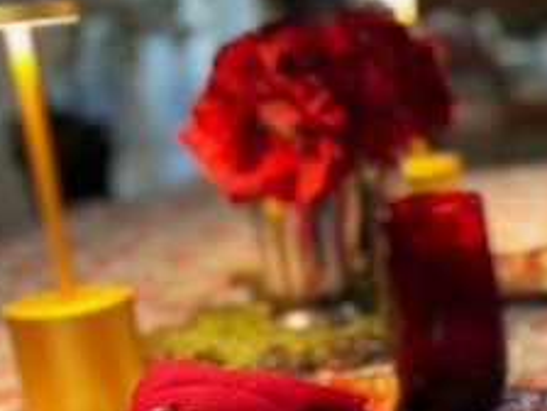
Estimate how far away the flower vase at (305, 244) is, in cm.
117.5
